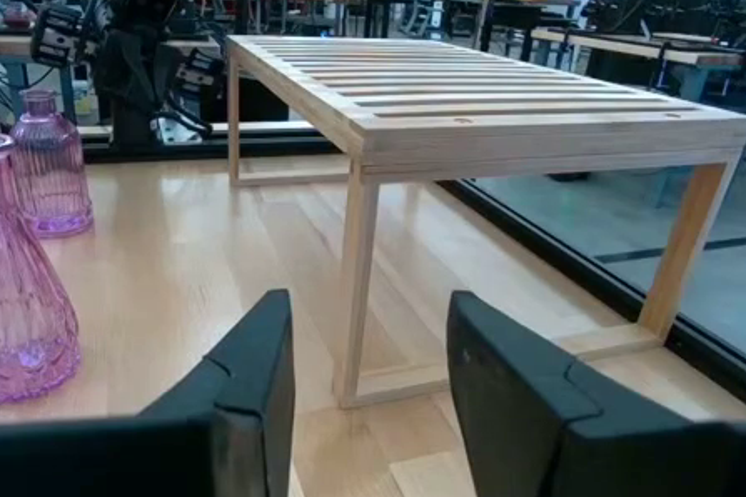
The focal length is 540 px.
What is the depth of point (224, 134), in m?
0.74
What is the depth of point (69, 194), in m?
0.50
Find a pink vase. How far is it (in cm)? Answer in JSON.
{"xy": [14, 341], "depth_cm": 30.1}
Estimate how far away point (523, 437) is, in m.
0.07
